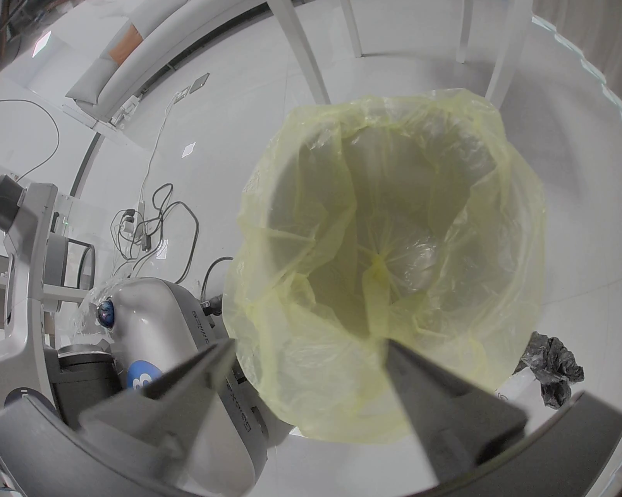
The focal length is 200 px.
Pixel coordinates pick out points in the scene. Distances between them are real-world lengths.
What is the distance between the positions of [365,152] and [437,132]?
76 mm

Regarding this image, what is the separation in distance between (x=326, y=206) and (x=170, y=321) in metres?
0.243

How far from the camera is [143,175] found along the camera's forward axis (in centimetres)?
78.5

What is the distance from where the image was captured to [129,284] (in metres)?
0.246

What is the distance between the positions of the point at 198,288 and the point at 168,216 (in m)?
0.327

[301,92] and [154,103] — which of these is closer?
[301,92]

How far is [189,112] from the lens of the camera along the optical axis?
2.531ft

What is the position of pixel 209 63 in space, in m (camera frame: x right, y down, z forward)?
(-0.652, -1.205, 0.907)

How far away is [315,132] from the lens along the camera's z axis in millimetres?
178

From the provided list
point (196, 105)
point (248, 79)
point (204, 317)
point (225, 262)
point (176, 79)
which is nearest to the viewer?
point (204, 317)

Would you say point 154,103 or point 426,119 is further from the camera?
point 154,103

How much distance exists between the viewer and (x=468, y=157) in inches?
5.51

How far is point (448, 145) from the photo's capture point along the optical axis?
5.98 inches

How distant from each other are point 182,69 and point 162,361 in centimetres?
205.6

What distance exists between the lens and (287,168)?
0.594 ft

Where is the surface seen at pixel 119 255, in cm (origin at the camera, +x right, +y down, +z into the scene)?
(-88.2, 4.0, 69.6)

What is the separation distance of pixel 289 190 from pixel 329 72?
0.623 m

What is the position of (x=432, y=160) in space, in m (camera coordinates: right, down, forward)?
(0.126, -0.089, 0.178)

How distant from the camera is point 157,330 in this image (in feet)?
0.669

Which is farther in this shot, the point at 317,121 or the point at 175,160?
the point at 175,160

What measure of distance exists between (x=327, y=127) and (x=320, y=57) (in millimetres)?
699

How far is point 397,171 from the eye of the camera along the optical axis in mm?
213

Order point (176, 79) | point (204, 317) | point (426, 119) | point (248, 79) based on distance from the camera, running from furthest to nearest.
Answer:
point (176, 79)
point (248, 79)
point (204, 317)
point (426, 119)
